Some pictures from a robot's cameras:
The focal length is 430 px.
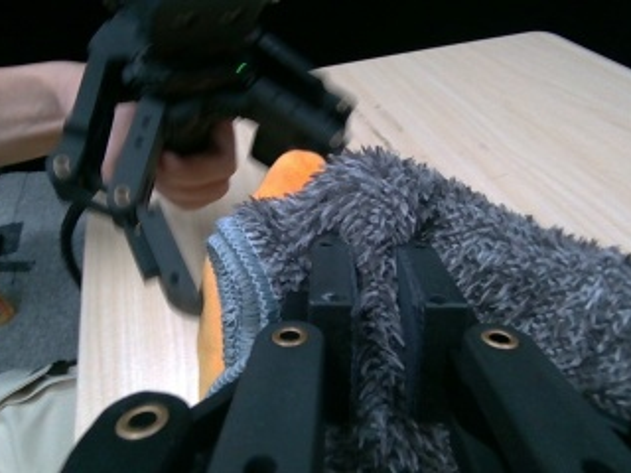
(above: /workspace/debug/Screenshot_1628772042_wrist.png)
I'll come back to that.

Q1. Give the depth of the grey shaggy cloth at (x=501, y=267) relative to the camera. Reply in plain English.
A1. 9.7 centimetres from the camera.

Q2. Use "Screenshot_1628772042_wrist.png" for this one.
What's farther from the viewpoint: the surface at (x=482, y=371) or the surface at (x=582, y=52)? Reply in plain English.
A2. The surface at (x=582, y=52) is the farther one.

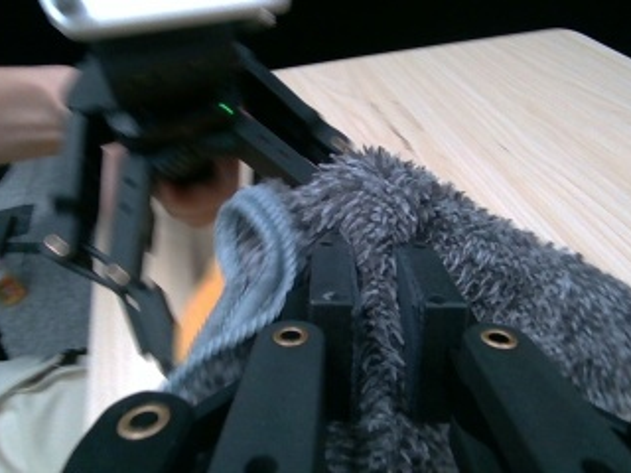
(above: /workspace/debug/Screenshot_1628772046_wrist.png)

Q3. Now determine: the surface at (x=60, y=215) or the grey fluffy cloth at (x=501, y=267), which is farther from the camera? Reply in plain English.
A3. Probably the surface at (x=60, y=215).

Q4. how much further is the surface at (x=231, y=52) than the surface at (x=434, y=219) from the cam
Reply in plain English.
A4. Around 5.0 centimetres, I think.

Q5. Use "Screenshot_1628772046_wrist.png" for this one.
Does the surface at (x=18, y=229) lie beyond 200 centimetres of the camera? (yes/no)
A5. no

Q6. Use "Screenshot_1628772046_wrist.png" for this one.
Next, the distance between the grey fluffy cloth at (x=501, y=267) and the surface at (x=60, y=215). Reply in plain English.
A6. Approximately 14.1 centimetres.

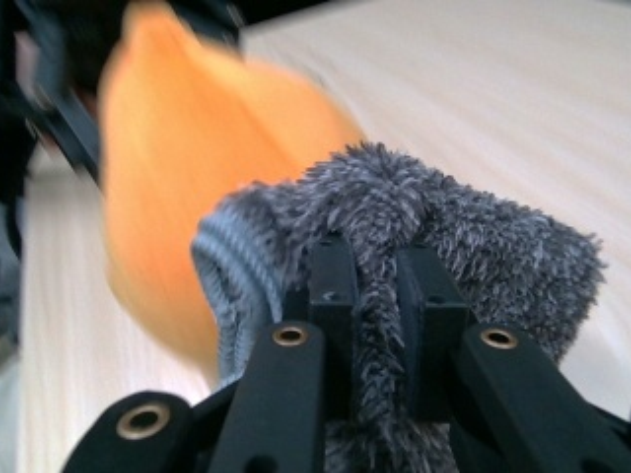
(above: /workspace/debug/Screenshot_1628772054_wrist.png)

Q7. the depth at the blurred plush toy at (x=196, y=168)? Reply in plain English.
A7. 14.2 centimetres, roughly.

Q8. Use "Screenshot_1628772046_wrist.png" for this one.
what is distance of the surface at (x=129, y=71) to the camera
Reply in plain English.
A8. Approximately 14.3 centimetres.

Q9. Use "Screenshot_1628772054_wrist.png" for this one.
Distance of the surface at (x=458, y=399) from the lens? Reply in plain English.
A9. About 6.9 centimetres from the camera.

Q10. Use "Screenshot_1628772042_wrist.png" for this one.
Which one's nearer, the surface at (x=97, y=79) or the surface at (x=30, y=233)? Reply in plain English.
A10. The surface at (x=97, y=79) sits closer.

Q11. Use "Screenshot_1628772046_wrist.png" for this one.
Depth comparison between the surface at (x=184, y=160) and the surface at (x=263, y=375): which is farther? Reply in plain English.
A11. My answer is the surface at (x=184, y=160).

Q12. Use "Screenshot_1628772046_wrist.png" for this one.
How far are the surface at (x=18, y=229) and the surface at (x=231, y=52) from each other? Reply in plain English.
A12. Around 150.1 centimetres, point to point.

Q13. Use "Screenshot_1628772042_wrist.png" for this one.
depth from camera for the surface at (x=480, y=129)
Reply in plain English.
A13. The camera is 41.5 centimetres from the surface at (x=480, y=129).

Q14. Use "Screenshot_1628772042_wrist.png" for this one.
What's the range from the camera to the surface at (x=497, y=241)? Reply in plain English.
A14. Maybe 9.9 centimetres.

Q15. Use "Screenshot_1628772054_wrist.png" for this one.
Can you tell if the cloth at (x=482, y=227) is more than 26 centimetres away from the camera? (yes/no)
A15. no

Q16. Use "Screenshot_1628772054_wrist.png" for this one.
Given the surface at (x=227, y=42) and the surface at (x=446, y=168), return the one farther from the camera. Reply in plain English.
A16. I think the surface at (x=446, y=168).

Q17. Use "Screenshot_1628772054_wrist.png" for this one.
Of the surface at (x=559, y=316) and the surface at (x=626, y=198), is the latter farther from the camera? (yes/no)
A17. yes

